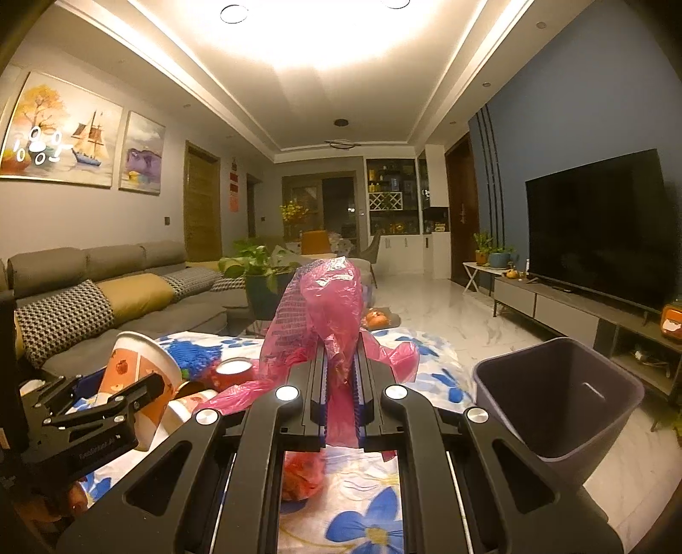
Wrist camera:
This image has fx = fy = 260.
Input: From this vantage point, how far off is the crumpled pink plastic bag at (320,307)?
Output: Around 12.3 cm.
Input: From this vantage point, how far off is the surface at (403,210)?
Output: Around 506.7 cm.
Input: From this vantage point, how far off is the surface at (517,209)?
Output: Around 225.0 cm.
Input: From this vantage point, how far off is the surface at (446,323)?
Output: Around 226.1 cm.
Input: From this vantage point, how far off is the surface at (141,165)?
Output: Around 181.5 cm.
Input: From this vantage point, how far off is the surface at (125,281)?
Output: Around 140.7 cm.
